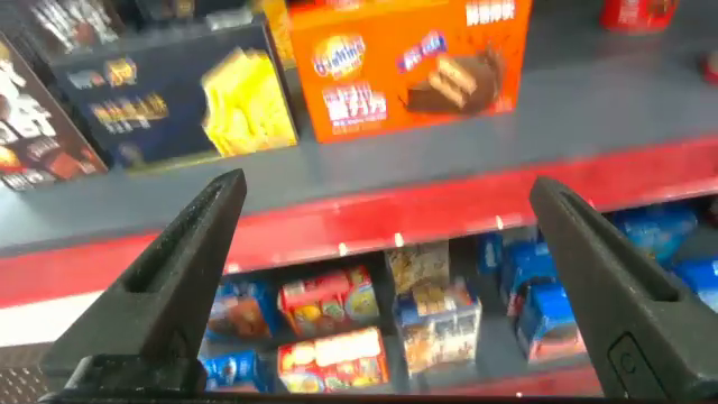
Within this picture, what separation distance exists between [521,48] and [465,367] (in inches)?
18.48

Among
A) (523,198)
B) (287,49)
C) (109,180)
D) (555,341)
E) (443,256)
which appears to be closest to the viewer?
(523,198)

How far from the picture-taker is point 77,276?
295mm

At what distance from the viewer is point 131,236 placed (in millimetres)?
281

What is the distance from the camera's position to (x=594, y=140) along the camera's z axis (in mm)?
276

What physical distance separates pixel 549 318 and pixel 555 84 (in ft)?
1.027

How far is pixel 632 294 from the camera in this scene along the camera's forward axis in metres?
0.076

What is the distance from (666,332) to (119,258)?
0.330 metres

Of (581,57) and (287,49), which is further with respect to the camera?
(287,49)

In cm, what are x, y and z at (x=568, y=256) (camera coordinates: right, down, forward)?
(5.8, 1.4, 10.1)

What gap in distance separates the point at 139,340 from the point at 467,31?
0.917 feet

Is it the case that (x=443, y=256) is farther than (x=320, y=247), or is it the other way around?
(x=443, y=256)

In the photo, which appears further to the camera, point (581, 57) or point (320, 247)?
point (581, 57)

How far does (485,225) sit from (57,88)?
35.6 cm

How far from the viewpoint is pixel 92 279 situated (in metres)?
0.297

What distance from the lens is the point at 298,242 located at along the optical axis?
278mm

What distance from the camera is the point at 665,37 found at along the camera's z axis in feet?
1.244

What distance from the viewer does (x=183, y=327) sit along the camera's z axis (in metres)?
0.081

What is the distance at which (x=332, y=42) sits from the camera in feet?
0.866

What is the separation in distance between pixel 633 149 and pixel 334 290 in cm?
45.3

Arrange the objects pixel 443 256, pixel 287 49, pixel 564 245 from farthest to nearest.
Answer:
pixel 443 256, pixel 287 49, pixel 564 245

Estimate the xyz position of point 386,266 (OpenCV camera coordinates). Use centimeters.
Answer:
(4.9, 10.9, 66.3)

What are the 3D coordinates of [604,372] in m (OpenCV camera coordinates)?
(0.058, 0.039, 0.086)
